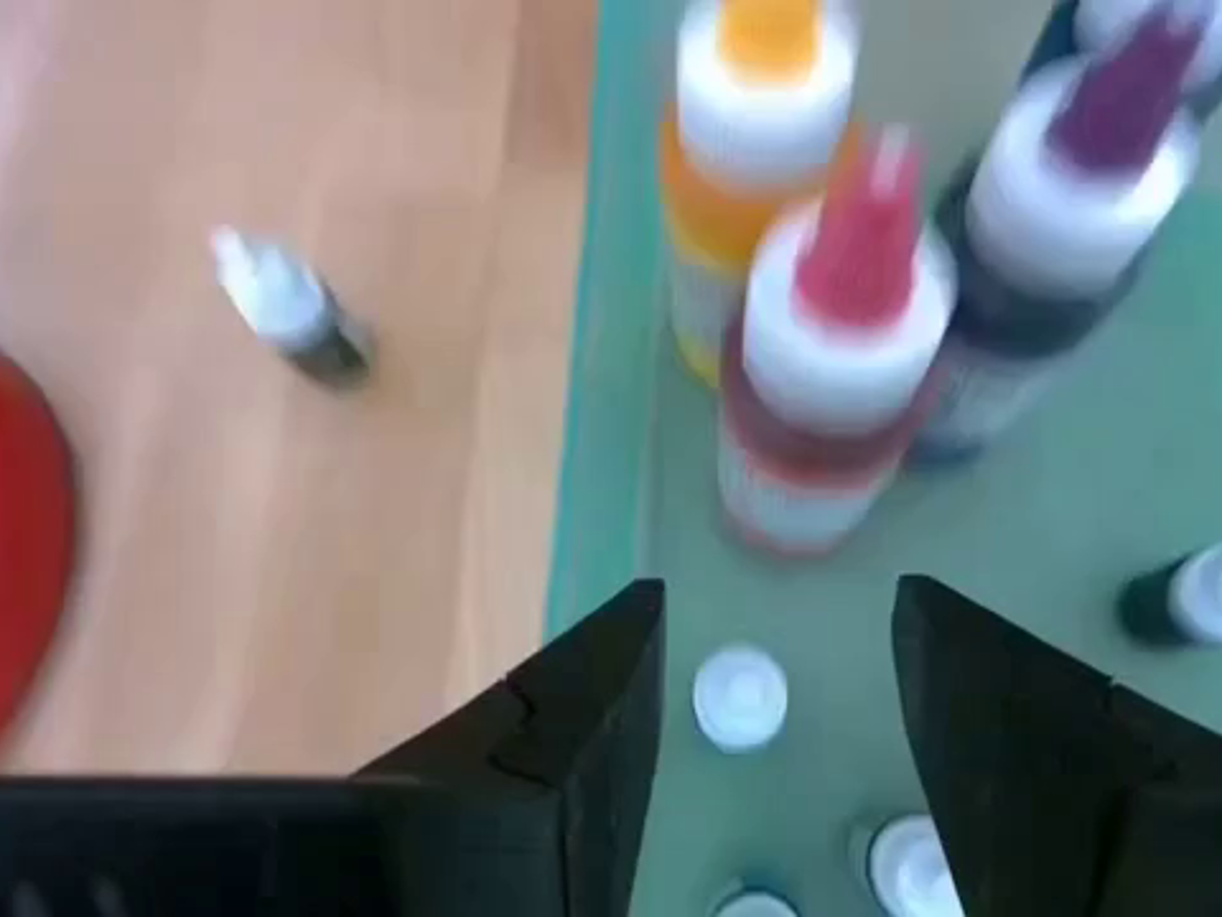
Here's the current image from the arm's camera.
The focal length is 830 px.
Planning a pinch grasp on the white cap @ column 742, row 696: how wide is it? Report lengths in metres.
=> About 0.02 metres, judging by the image.
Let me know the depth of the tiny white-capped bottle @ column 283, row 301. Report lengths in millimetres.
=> 180 millimetres or so.
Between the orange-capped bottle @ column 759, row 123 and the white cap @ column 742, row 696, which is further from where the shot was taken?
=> The white cap is farther.
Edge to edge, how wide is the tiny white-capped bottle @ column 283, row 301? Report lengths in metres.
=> roughly 0.02 metres
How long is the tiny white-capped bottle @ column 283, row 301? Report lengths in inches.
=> 2 inches or so.
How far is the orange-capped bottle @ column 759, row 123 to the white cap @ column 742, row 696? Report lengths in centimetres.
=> About 9 centimetres.
